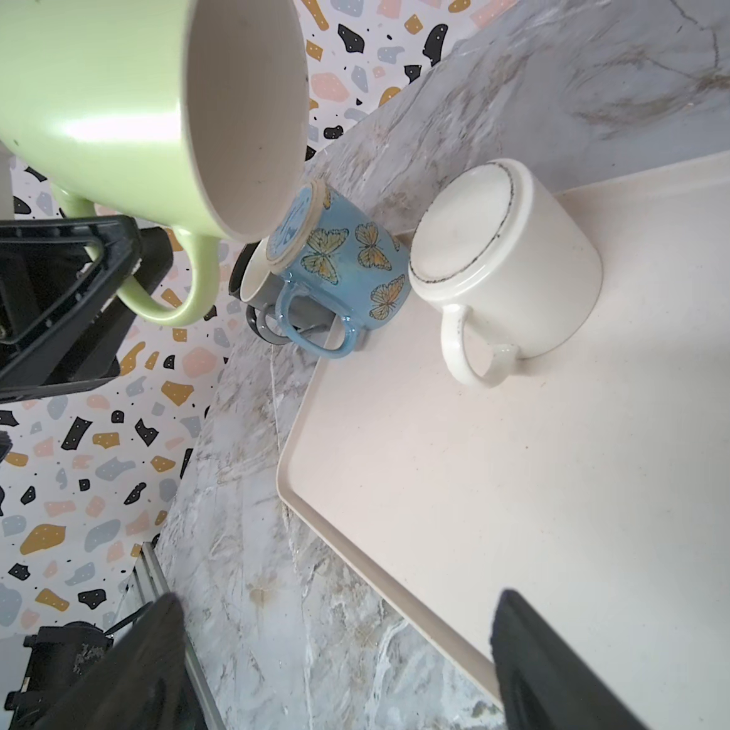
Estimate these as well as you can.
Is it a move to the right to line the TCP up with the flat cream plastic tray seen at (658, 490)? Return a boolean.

true

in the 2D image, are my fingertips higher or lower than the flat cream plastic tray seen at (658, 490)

lower

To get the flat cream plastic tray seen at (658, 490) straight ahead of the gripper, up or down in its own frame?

down

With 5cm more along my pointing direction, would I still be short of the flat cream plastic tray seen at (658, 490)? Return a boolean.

true

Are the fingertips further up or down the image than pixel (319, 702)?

up

